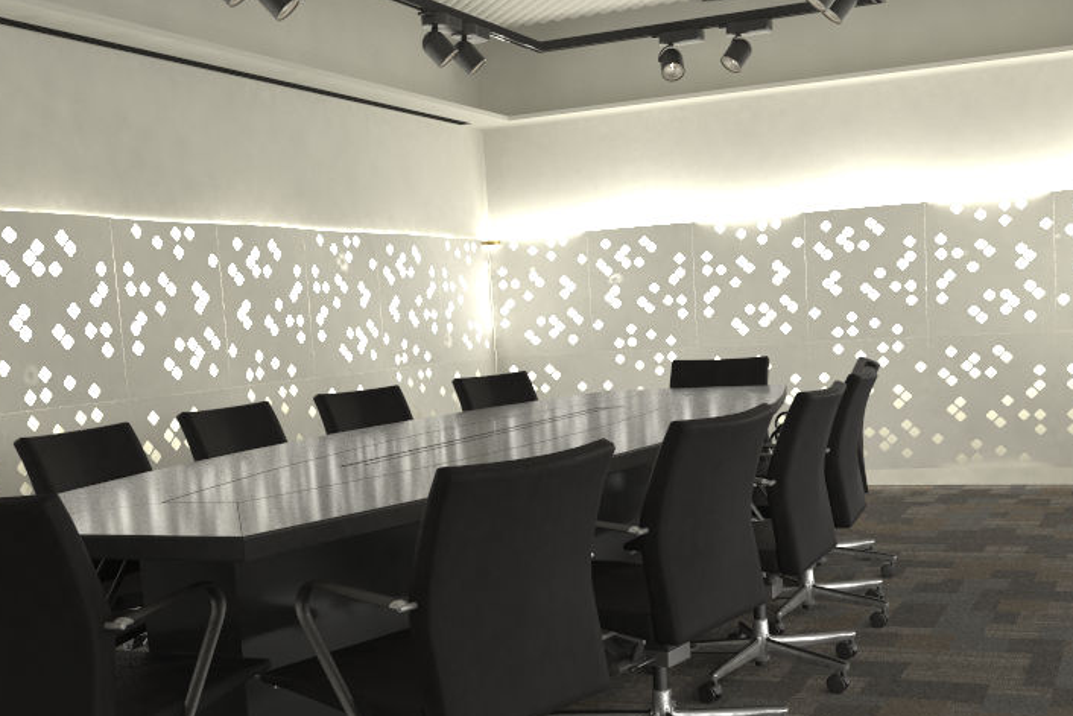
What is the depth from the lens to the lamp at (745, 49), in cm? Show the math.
Opposite edges: (770, 19), (729, 72)
Actual size parallel to the image plane: about 26.3 cm
Size in pixels = sqrt((770 - 729)^2 + (72 - 19)^2) = 67 px
Focal length: about 1350 px
Distance from the camera = focal length * actual size / size in pixels = 1350 * 26.3 / 67 = 529.9 cm
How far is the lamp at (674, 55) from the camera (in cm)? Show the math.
Opposite edges: (674, 30), (674, 81)
Actual size parallel to the image plane: about 20.6 cm
Size in pixels = 81 - 30 = 51 px
Distance from the camera = focal length * actual size / size in pixels = 1350 * 20.6 / 51 = 545.3 cm
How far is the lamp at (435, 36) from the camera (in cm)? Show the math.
Opposite edges: (430, 10), (442, 68)
Actual size parallel to the image plane: about 21.2 cm
Size in pixels = sqrt((442 - 430)^2 + (68 - 10)^2) = 59 px
Distance from the camera = focal length * actual size / size in pixels = 1350 * 21.2 / 59 = 485.1 cm
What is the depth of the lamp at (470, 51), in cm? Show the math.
Opposite edges: (460, 31), (484, 64)
Actual size parallel to the image plane: about 15.3 cm
Size in pixels = sqrt((484 - 460)^2 + (64 - 31)^2) = 41 px
Distance from the camera = focal length * actual size / size in pixels = 1350 * 15.3 / 41 = 503.8 cm
